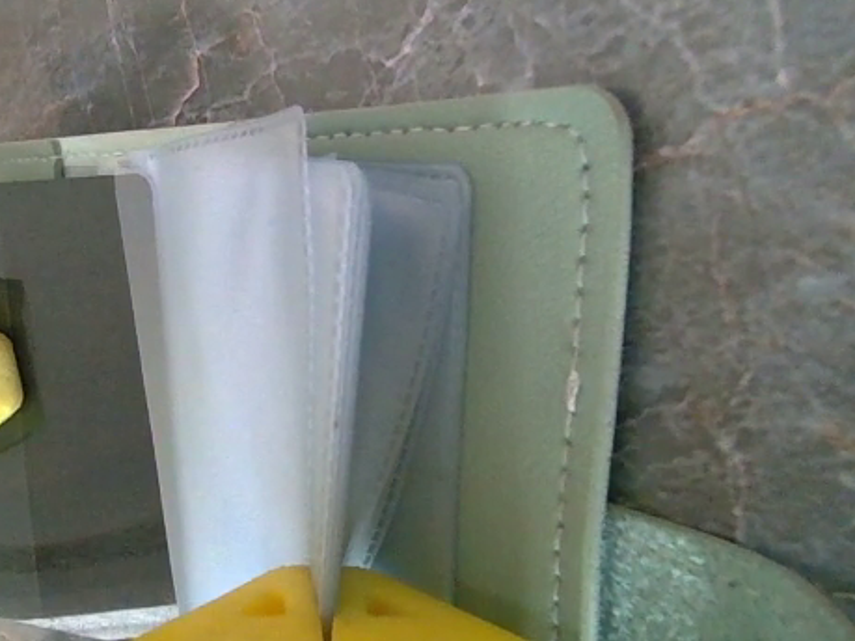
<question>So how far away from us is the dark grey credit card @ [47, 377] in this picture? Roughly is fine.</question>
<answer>132 mm</answer>
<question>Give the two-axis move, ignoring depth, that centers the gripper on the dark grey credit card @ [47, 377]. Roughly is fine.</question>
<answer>52 mm left; 8 mm up</answer>
